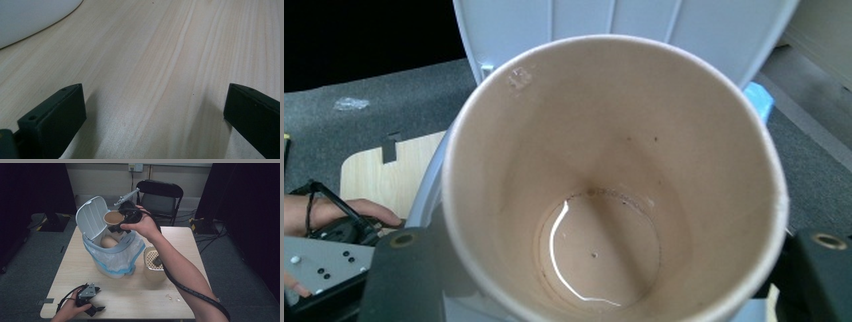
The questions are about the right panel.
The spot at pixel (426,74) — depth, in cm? From the lens, the spot at pixel (426,74) is about 150.1 cm away.
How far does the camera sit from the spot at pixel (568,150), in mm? The camera sees the spot at pixel (568,150) at a depth of 131 mm.
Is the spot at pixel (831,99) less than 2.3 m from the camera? yes
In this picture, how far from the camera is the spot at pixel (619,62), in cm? The distance between the lens and the spot at pixel (619,62) is 9.4 cm.
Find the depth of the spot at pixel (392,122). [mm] The spot at pixel (392,122) sits 1344 mm from the camera.
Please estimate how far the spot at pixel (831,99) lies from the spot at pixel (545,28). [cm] From the spot at pixel (831,99) to the spot at pixel (545,28) it is 195.2 cm.
